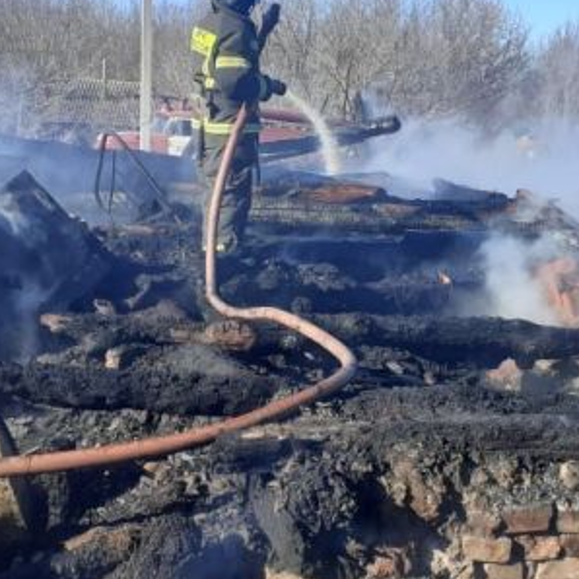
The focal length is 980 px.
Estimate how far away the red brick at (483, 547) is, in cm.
385.5
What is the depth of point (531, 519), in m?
3.877
